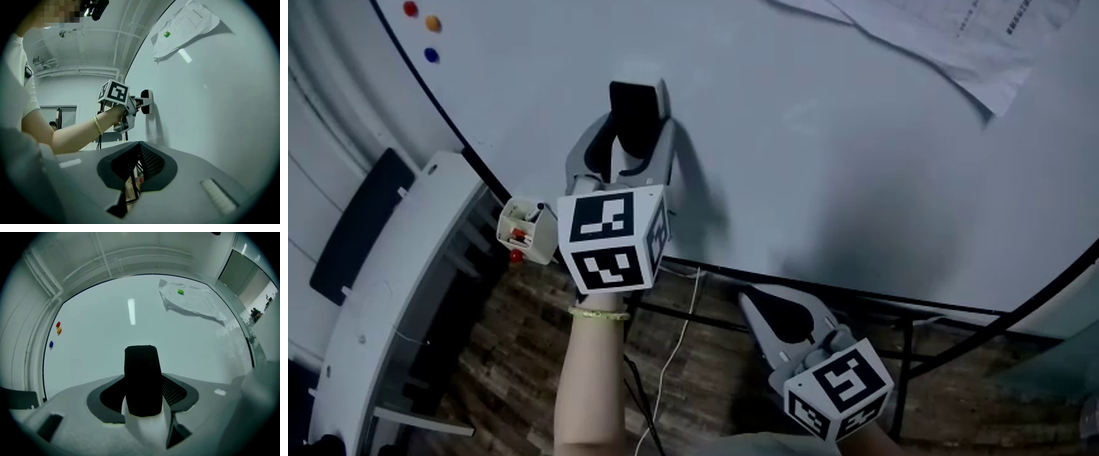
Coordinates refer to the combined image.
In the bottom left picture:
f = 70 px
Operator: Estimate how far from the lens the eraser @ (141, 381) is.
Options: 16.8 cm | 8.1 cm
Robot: 8.1 cm
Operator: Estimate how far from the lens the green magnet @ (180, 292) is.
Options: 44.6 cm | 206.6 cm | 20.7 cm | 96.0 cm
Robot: 20.7 cm
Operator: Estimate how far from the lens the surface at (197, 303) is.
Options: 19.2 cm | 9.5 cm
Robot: 19.2 cm
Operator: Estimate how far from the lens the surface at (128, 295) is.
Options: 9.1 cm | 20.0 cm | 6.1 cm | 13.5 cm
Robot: 20.0 cm
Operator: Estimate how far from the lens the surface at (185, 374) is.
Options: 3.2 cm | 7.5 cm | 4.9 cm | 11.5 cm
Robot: 11.5 cm
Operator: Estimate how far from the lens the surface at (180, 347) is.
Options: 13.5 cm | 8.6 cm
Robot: 13.5 cm
